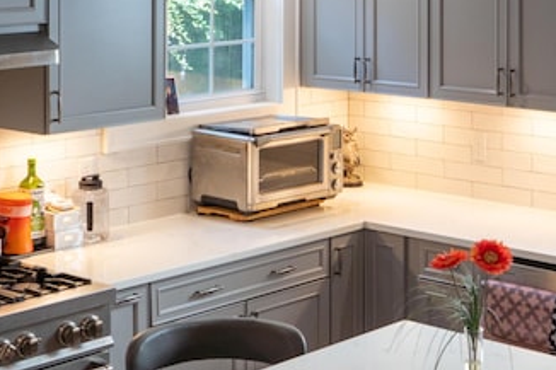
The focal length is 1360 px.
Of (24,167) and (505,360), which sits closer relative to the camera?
(505,360)

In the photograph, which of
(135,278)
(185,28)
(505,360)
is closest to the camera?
(505,360)

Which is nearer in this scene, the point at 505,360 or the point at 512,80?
the point at 505,360

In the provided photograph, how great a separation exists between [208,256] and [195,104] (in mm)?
1008

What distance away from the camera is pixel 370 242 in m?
5.58

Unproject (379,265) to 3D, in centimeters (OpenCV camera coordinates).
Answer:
(42, 33, 557)

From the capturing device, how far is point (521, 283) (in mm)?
5082

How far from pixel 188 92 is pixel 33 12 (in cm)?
125

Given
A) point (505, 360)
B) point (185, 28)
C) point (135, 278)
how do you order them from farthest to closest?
point (185, 28)
point (135, 278)
point (505, 360)

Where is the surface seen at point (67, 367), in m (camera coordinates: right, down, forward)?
(-0.70, 0.60, 4.49)

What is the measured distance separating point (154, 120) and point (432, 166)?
153 cm

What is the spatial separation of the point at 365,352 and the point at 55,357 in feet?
3.62

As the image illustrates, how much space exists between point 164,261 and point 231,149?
2.48ft

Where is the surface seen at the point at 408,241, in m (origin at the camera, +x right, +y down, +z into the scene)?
(0.52, 0.23, 5.43)

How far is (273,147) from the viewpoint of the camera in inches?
220

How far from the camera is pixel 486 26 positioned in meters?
5.42

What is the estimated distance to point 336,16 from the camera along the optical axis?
596 cm

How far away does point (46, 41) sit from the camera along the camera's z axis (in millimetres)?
4688

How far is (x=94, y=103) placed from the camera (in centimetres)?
493

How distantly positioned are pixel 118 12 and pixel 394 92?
137cm

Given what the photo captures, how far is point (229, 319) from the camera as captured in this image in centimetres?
406

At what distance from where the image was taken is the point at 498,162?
5.88 m

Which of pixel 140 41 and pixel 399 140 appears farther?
pixel 399 140
